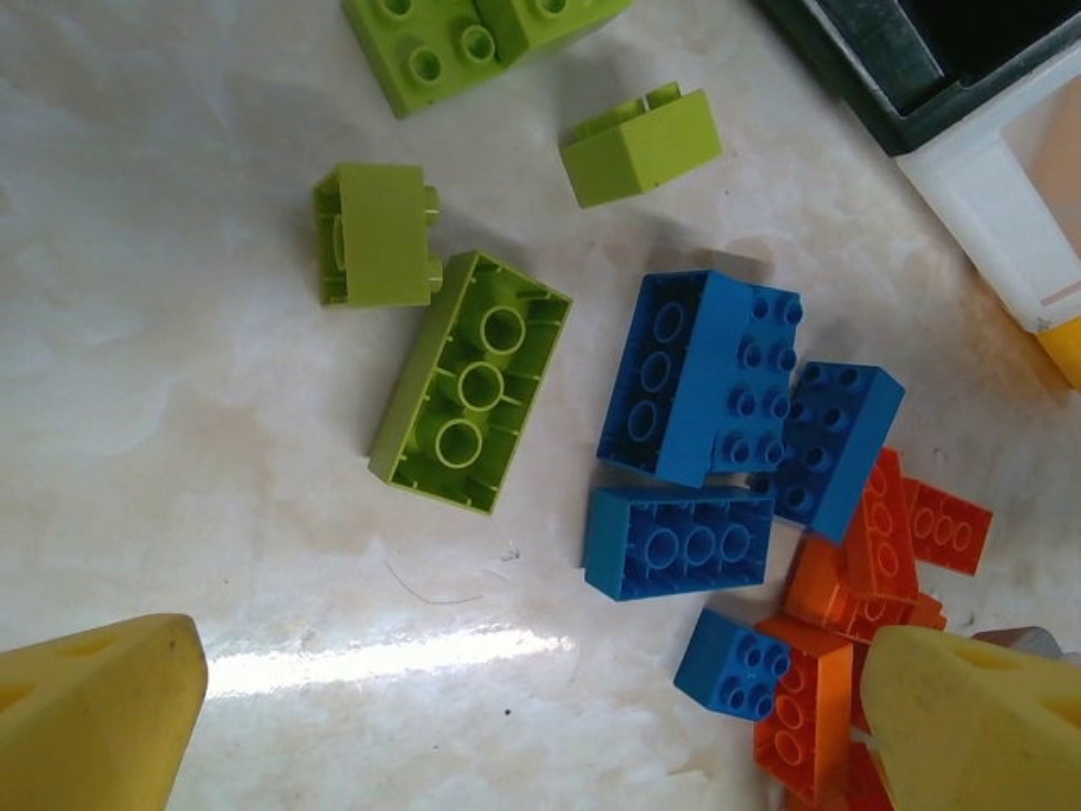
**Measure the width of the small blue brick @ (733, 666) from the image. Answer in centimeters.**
3.6 cm.

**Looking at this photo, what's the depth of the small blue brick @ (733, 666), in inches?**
9.4 in.

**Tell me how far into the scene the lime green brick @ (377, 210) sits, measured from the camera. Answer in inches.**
5.8 in.

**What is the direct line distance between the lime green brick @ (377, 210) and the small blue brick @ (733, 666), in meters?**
0.197 m.

